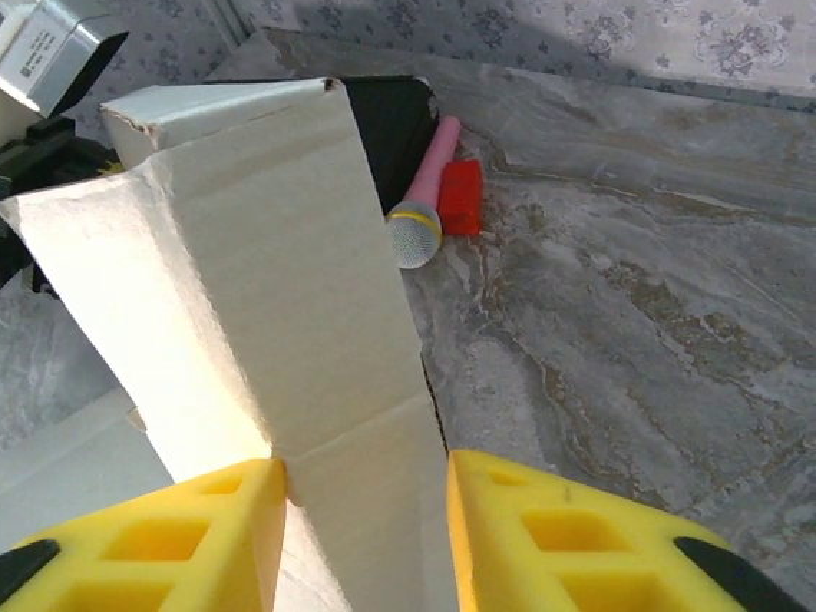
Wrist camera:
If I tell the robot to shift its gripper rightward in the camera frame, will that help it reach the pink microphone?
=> Yes.
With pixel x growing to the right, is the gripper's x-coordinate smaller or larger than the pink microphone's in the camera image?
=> Smaller.
